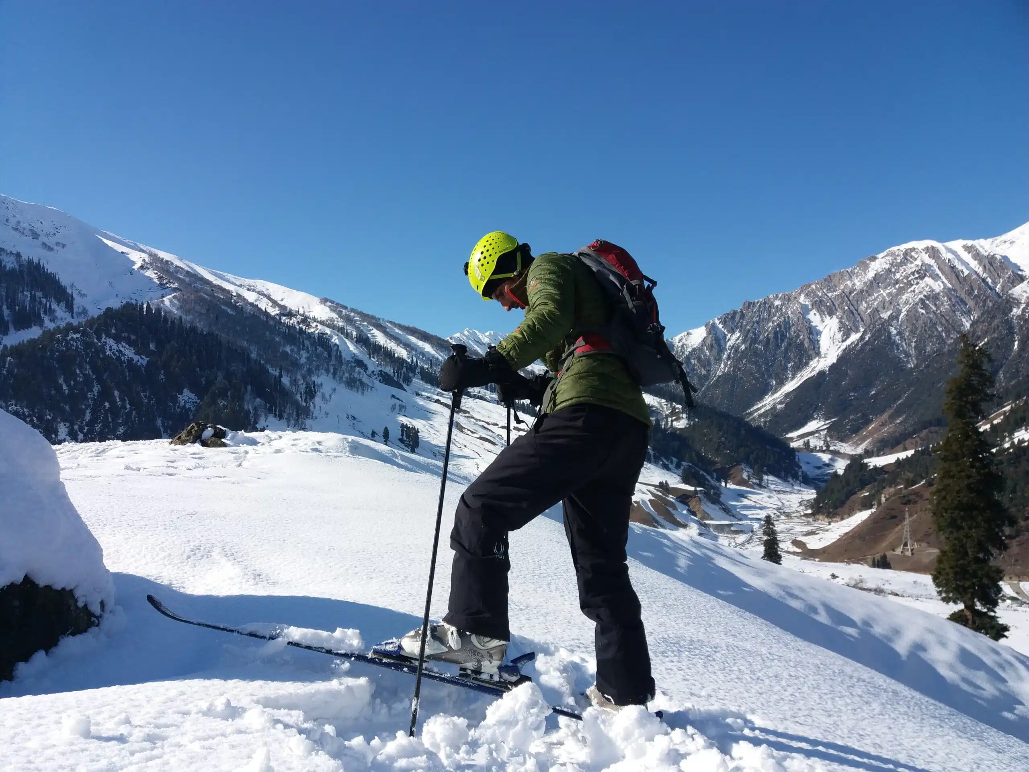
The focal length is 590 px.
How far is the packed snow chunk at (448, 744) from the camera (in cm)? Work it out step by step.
Edges: (445, 714), (445, 767)
Physical span ≈ 22.7 cm
Span in the image = 767 - 714 = 53 px
Depth = focal length · physical span / span in the image = 590 · 22.7 / 53 = 252.7 cm
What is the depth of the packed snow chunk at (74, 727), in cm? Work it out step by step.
Edges: (62, 726), (90, 726)
Physical span ≈ 9.8 cm
Span in the image = 90 - 62 = 28 px
Depth = focal length · physical span / span in the image = 590 · 9.8 / 28 = 206.5 cm
